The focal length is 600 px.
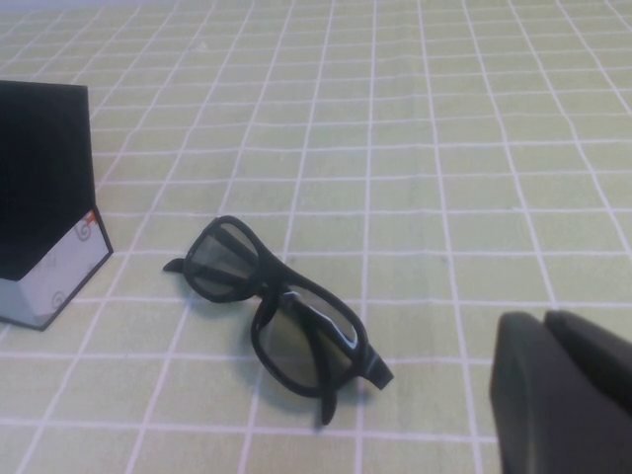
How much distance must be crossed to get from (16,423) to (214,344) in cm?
10.1

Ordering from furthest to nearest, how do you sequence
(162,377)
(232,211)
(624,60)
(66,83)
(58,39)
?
(58,39) > (66,83) > (624,60) > (232,211) > (162,377)

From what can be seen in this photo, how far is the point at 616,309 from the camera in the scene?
0.312m

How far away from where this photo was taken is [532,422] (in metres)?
0.072

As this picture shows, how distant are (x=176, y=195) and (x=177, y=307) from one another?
0.384ft

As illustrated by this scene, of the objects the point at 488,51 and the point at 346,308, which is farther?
the point at 488,51

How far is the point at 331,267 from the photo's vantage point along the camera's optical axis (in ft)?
1.172

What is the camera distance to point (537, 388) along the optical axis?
82mm

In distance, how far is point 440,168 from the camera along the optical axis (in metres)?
0.426

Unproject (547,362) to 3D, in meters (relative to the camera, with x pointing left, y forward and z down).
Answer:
(-0.035, 0.091, 0.017)

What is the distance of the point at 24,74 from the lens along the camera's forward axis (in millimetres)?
634

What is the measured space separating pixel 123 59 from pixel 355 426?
51.2cm

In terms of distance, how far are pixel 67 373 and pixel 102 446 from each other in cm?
5.4

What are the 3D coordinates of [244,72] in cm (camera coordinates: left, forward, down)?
(6.8, 58.4, -17.2)

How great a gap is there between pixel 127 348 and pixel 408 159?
237 millimetres

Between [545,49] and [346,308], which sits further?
[545,49]

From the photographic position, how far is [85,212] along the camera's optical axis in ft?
1.173

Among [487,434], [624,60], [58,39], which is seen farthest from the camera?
[58,39]

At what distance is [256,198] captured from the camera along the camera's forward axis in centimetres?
42.0

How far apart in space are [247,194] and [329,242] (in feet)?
0.274

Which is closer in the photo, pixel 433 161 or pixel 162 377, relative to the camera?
pixel 162 377

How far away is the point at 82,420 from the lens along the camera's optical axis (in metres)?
0.291

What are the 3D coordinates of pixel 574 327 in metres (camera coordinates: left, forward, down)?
(-0.046, 0.106, 0.014)
